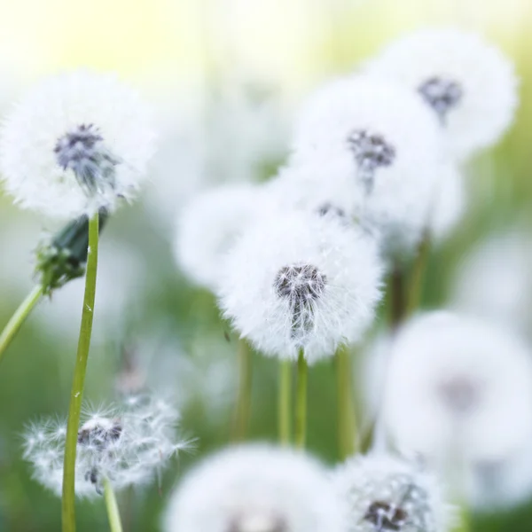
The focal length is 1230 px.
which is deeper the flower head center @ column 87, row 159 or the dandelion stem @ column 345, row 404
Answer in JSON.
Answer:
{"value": "dandelion stem"}
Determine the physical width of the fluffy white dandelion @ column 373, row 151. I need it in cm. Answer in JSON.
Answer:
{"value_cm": 4.6}
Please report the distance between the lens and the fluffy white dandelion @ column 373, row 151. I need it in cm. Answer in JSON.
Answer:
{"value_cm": 33.2}
